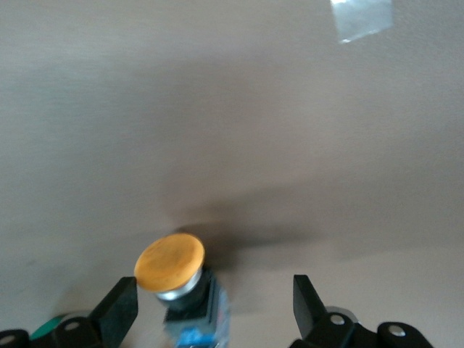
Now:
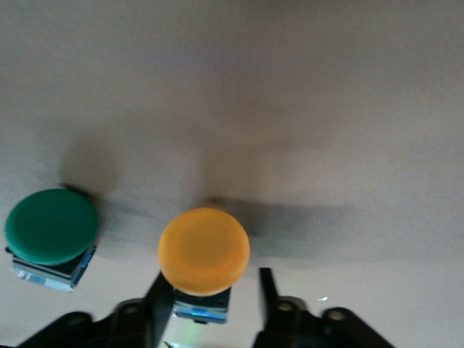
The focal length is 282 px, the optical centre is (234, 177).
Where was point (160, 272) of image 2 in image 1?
on the gripper
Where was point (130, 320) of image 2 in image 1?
on the gripper
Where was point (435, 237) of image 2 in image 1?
out of view
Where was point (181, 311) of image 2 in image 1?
moved
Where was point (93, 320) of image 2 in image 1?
on the gripper
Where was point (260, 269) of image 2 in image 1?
on the gripper
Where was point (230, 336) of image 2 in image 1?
out of view
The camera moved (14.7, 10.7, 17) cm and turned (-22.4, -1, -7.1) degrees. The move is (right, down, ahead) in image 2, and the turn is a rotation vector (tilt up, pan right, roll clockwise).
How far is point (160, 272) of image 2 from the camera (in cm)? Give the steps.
Match in image 1: it moves with the camera, so can't triangulate
Estimated depth: about 15.2 cm
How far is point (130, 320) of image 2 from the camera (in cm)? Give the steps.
Match in image 1: it moves with the camera, so can't triangulate
Estimated depth: about 10.8 cm
